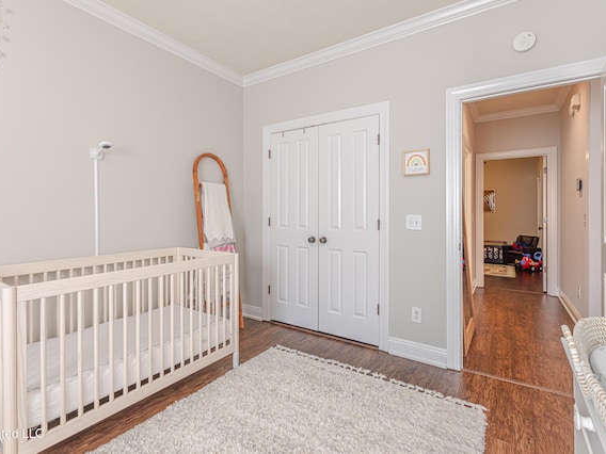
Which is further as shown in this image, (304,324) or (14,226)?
(304,324)

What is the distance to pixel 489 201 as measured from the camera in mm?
7399

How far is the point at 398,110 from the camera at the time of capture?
2.54 metres

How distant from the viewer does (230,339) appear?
227cm

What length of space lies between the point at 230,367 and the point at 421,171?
1.97 m

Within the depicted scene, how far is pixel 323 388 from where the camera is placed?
6.60 feet

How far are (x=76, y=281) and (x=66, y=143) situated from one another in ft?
3.62

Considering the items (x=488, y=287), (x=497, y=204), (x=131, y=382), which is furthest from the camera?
(x=497, y=204)

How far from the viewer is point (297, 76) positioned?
10.0ft

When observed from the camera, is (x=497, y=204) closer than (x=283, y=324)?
No

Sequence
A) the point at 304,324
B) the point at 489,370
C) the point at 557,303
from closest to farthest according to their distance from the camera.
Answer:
the point at 489,370 → the point at 304,324 → the point at 557,303

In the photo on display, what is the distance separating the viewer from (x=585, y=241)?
3173 mm

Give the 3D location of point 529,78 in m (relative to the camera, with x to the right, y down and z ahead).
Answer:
(1.39, -0.91, 2.05)

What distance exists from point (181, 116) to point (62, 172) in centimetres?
108

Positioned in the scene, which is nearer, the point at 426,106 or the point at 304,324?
the point at 426,106

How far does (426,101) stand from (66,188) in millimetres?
2515

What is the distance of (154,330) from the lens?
1.99 meters

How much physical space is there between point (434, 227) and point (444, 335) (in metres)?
0.78

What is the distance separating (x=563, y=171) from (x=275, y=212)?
360 cm

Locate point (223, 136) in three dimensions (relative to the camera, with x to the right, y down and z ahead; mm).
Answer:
(-784, -885, 3190)

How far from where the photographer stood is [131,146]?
2396 mm

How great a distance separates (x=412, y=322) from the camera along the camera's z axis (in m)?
2.52

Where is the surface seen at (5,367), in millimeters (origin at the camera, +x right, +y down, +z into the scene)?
(-1135, 535, 1215)
